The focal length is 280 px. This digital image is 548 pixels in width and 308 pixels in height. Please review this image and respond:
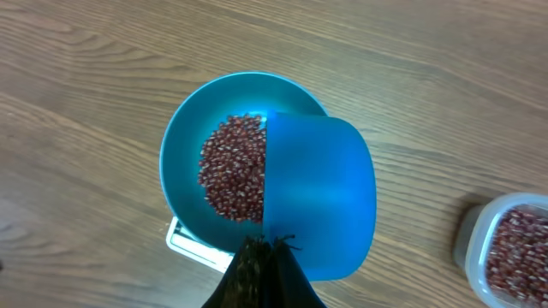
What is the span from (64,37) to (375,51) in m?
0.428

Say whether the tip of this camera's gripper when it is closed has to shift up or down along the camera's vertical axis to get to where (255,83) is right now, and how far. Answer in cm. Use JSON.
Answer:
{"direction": "up", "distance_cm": 10.3}

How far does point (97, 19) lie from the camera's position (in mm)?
387

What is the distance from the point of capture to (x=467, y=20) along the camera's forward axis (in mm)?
348

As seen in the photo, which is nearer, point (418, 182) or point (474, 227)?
point (474, 227)

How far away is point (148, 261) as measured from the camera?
1.165ft

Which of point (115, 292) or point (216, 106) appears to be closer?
point (216, 106)

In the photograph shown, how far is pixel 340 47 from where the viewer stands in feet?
1.174

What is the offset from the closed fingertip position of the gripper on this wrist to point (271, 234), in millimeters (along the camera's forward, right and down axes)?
(8, 0, -4)

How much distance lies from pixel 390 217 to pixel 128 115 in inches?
14.26

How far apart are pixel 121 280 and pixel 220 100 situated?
0.270 m

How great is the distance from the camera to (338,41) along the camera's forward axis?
0.359 m

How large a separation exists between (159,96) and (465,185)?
403mm

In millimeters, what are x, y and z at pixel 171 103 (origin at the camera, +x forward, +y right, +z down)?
(369, -133, -66)

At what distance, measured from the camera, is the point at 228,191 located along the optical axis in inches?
11.74

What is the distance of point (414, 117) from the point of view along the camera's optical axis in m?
0.344

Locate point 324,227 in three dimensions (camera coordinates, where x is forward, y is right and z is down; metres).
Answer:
(0.106, 0.020, 0.028)

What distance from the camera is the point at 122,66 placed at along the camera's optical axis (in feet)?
1.243

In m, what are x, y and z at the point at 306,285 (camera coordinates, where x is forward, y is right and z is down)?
(0.063, 0.008, 0.030)

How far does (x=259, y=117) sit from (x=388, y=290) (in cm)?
25.7

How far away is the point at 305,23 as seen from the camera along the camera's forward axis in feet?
1.194

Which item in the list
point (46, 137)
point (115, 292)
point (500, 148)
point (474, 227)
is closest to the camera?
point (474, 227)

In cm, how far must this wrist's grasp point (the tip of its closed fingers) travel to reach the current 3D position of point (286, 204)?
1.9

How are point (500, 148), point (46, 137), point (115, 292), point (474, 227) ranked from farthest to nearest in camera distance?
point (46, 137), point (115, 292), point (500, 148), point (474, 227)

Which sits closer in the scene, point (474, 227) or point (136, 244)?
point (474, 227)

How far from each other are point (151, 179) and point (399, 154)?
318 millimetres

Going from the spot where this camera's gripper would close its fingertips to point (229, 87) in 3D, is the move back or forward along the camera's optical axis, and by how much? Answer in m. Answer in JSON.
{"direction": "forward", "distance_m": 0.181}
